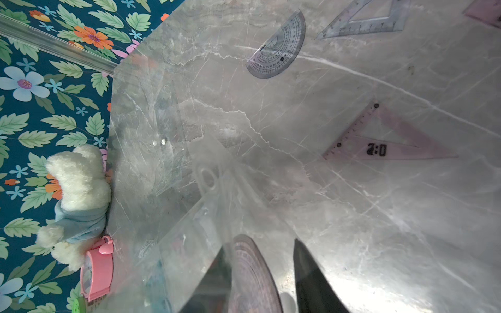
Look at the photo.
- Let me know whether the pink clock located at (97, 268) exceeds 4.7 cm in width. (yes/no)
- Yes
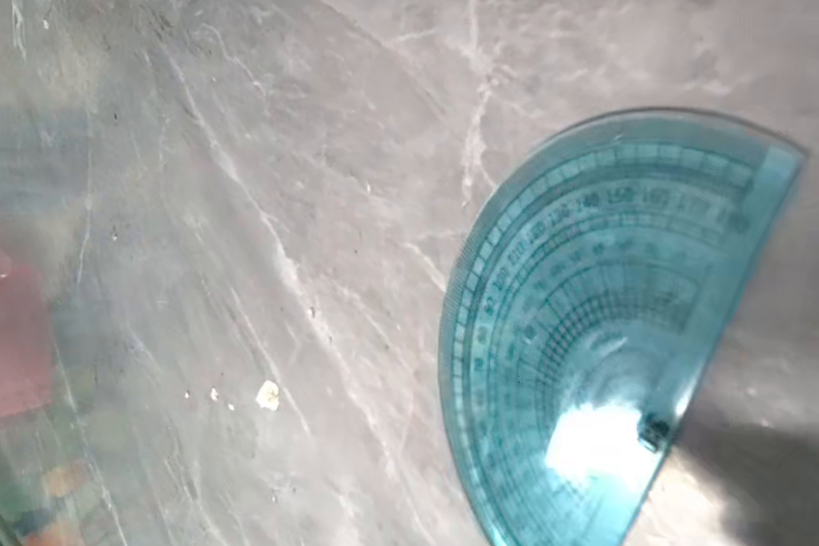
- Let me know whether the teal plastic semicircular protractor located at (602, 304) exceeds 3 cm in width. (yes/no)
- Yes
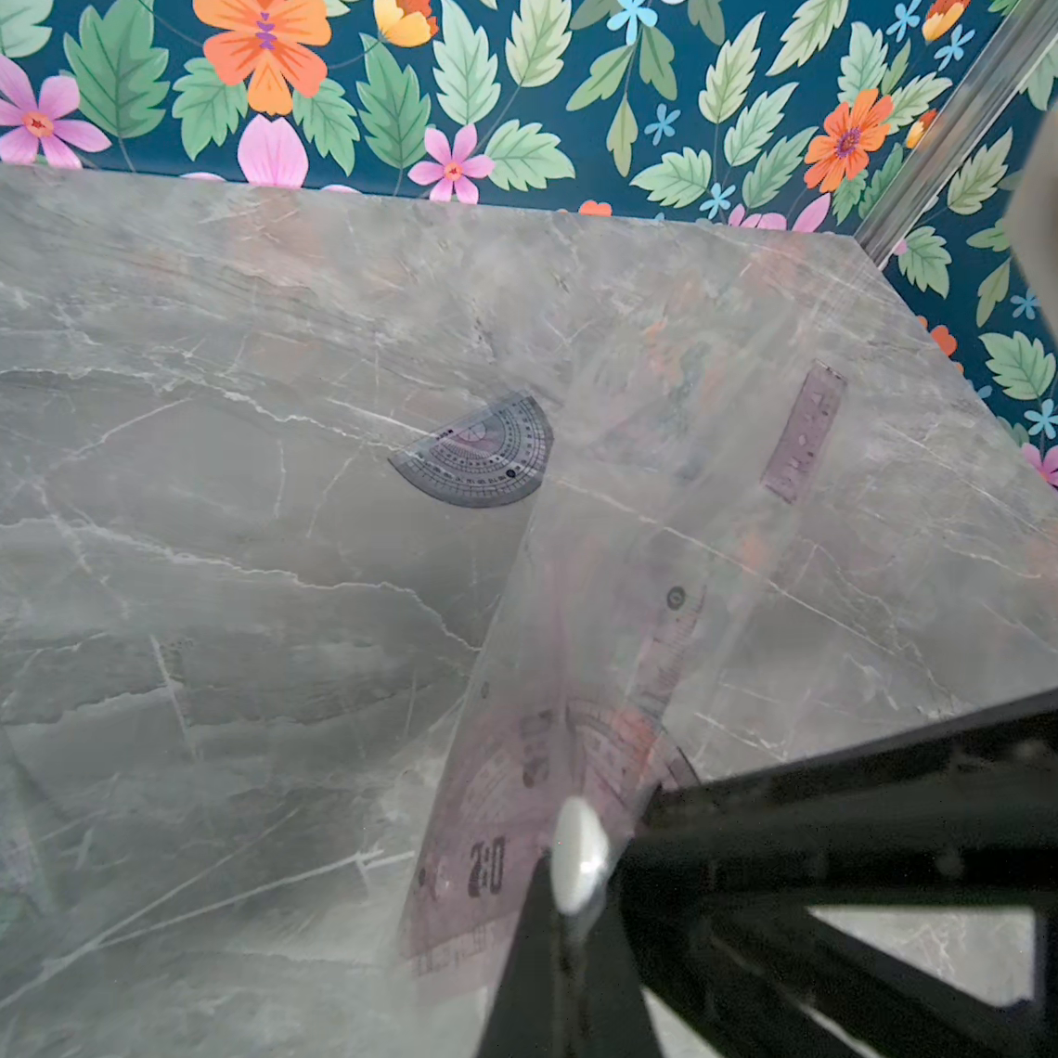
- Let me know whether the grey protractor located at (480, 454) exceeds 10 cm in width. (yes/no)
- No
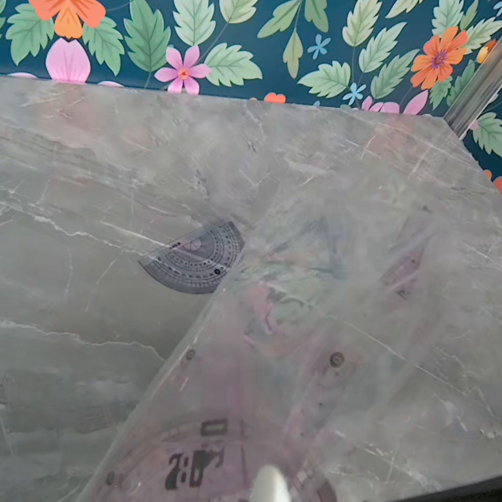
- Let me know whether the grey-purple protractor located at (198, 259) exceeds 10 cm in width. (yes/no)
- No
